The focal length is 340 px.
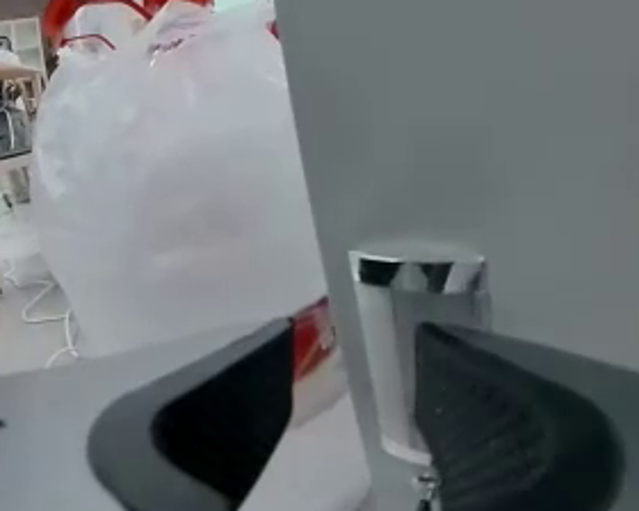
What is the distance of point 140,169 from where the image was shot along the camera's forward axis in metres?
0.191

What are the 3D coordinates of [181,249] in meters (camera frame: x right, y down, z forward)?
(-0.084, -0.001, 0.210)

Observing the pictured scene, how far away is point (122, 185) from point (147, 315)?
83 mm

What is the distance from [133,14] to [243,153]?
0.463 ft

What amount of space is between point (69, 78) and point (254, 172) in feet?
0.444

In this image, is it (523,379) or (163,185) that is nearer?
(523,379)

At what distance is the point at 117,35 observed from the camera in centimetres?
19.3

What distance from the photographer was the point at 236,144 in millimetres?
203

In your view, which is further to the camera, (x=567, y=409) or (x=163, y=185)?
(x=163, y=185)

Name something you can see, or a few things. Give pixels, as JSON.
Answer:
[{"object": "chrome knob", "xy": [377, 341]}]

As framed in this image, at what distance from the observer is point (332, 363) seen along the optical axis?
0.916 feet

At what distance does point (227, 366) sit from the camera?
0.082m

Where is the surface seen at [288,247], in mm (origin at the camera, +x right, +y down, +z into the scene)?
(-20, -5, 230)

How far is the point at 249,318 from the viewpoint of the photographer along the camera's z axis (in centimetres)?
23.1

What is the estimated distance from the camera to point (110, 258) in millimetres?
204

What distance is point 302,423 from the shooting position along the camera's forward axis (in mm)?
289

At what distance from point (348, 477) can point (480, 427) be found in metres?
0.270
